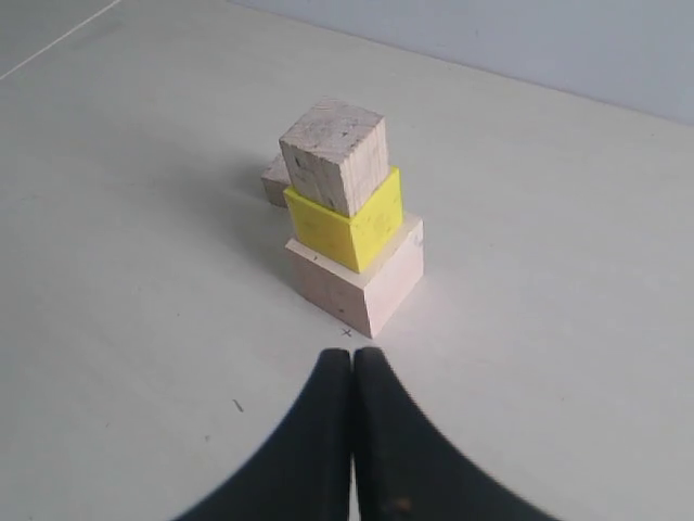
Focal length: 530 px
Question: Check whether the distance from the camera to the tower at (352,228) is below 900 mm.
Answer: yes

Question: Estimate the extra distance from the camera to point (415,203) compared with point (283,354). [mm] Number only.
Answer: 83

Question: Point (635,327) — depth? [mm] Number only.
Answer: 434

Question: I need to know which is nearer the camera, point (438,328) or point (339,97).
Answer: point (438,328)

Question: Given the tiny cube at (273,179) and point (306,408), return the one closer to the camera.
Answer: point (306,408)

Question: What distance is point (646,225) from the camera at? [mm] Number only.
Answer: 493

